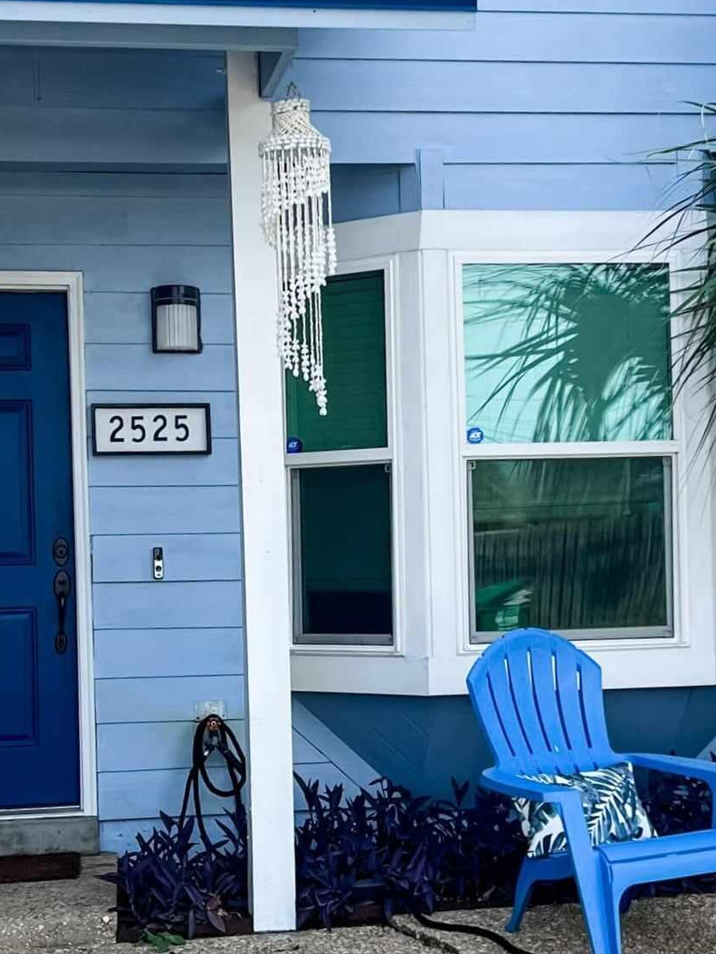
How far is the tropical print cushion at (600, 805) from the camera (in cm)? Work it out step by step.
Edges: (519, 820), (640, 798)
Actual size ~ 34.1 cm
Size in pixels = sqrt((640 - 519)**2 + (820 - 798)**2) = 123 px
Focal length ~ 1850 px
Depth = focal length * actual size / size in pixels = 1850 * 34.1 / 123 = 512.9 cm
